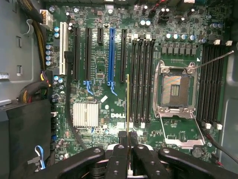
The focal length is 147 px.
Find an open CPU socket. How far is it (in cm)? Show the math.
Location: (174, 90)
Endpoints: (172, 66), (181, 147)
Size in pixels = sqrt((181 - 172)^2 + (147 - 66)^2) = 81 px
True size ≈ 13.3 cm
Depth = focal length * true size / size in pixels = 147 * 13.3 / 81 = 24.1 cm
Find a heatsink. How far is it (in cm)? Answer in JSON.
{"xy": [85, 113], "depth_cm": 25.9}
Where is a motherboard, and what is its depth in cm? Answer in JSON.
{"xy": [100, 63], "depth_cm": 25.8}
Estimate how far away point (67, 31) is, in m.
0.247
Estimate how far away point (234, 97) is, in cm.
24.5
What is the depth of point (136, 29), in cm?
25.3
